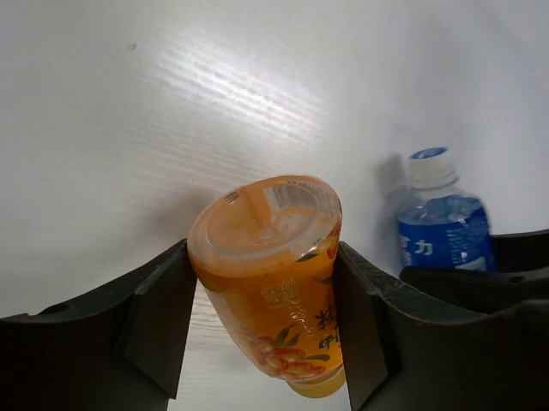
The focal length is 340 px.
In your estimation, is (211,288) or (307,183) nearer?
(211,288)

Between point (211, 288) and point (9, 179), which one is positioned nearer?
point (211, 288)

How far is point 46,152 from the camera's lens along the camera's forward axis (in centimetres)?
14.8

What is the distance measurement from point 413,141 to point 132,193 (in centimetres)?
20.9

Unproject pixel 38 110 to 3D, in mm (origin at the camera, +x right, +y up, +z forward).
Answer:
(-103, 44, 144)

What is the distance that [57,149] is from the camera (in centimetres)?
15.0

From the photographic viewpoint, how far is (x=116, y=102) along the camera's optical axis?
0.158 m

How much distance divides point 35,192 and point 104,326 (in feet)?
0.365

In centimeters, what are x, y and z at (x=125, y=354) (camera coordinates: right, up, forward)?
(-3.6, -3.4, 7.9)

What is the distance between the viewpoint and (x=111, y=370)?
2.88 inches

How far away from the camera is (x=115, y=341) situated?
2.93 inches

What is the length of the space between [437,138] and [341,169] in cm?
10.5

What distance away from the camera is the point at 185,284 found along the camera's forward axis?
128 mm

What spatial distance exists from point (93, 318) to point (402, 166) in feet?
0.806

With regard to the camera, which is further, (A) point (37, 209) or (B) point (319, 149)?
(B) point (319, 149)

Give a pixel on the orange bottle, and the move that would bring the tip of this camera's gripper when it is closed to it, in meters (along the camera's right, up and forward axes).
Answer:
(265, 223), offset (0.001, 0.011, -0.019)

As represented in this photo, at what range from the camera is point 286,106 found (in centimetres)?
20.3

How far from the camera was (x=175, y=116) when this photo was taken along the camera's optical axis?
17.3 centimetres
